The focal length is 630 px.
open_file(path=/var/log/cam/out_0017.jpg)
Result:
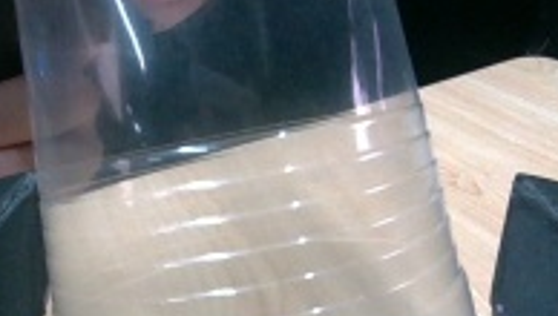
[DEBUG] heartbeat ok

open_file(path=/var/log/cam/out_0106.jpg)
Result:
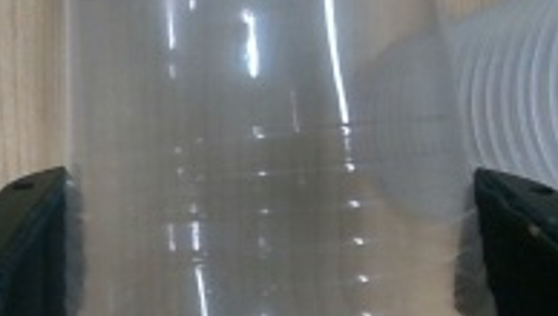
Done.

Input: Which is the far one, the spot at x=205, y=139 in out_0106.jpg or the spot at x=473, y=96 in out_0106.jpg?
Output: The spot at x=473, y=96 in out_0106.jpg
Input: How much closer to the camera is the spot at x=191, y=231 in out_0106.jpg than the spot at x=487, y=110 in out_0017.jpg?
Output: 43.3 cm
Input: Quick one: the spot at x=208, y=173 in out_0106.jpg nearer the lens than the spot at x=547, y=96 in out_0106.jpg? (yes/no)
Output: Yes
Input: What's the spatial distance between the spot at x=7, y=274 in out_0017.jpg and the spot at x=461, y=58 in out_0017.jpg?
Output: ~138.2 cm
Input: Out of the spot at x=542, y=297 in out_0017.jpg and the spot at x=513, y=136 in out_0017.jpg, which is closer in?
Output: The spot at x=542, y=297 in out_0017.jpg
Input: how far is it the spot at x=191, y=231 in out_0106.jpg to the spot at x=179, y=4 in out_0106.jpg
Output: ~3.6 cm
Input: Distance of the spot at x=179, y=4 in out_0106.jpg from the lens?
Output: ~9.8 cm
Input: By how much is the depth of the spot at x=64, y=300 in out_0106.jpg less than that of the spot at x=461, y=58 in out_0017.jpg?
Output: 128.9 cm
